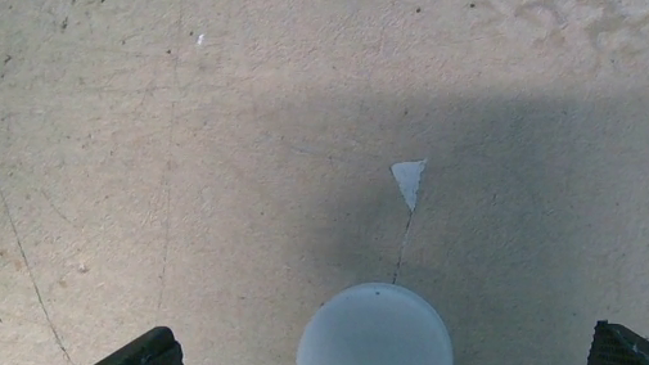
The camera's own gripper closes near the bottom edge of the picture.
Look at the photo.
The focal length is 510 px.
The white cap at (375, 363) appears at a camera distance of 11.9 centimeters.
Looking through the wrist camera, the vertical separation between the gripper's forward line and the white cap at (375, 363) is 2.0 centimeters down.
I need to move sideways to line up with the white cap at (375, 363), and the move is 0.2 centimeters to the left.
